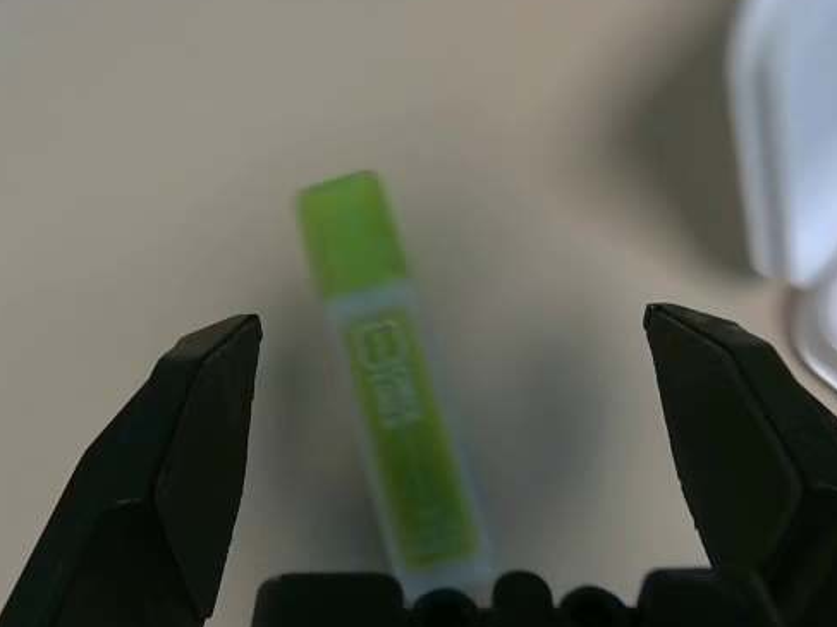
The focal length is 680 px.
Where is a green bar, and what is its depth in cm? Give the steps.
Location: (385, 380)
Edge pixels: (355, 398), (433, 376)
Apparent size = sqrt((433 - 355)^2 + (398 - 376)^2) = 81 px
Actual size: about 2.1 cm
Depth = focal length * actual size / apparent size = 680 * 2.1 / 81 = 17.6 cm
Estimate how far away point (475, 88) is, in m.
0.20
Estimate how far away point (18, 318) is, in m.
0.20
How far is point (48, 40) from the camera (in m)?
0.22
